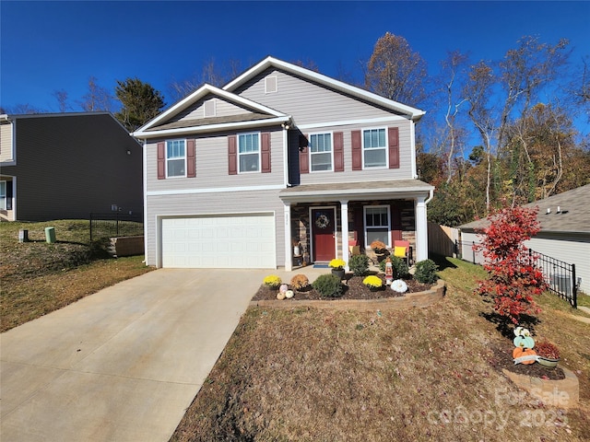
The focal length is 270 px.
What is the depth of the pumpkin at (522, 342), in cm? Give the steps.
Opposite edges: (513, 341), (534, 343)
Physical size ≈ 35.9 cm
Apparent size = √((534 - 513)² + (343 - 341)²) = 21 px
Distance from the camera = focal length × physical size / apparent size = 270 × 35.9 / 21 = 461.6 cm
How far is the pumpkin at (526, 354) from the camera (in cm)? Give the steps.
Opposite edges: (511, 354), (536, 354)
Physical size ≈ 40.0 cm
Apparent size = 536 - 511 = 25 px
Distance from the camera = focal length × physical size / apparent size = 270 × 40.0 / 25 = 432.0 cm
